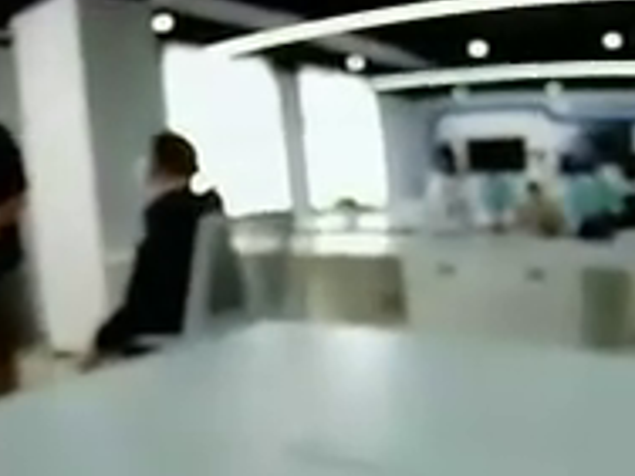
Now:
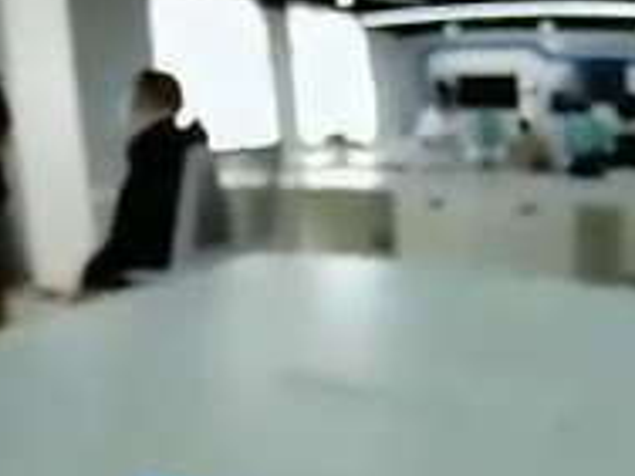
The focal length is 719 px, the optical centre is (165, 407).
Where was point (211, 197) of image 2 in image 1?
[223, 263]
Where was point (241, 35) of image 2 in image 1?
[253, 99]
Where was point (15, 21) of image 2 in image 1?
[31, 83]
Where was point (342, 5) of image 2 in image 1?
[353, 68]
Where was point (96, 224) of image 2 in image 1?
[109, 287]
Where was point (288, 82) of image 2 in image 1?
[300, 147]
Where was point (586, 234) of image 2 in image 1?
[593, 297]
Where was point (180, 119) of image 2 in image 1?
[195, 186]
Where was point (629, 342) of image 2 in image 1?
[633, 410]
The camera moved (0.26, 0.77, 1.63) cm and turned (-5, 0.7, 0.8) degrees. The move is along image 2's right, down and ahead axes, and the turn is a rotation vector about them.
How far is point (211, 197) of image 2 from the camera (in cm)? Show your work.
Same point in image 1: (223, 263)
Lens distortion: too large to triangulate
Estimated depth ≈ 182.2 cm
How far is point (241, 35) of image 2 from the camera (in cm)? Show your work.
Same point in image 1: (253, 99)
Lens distortion: too large to triangulate
Estimated depth ≈ 485.2 cm
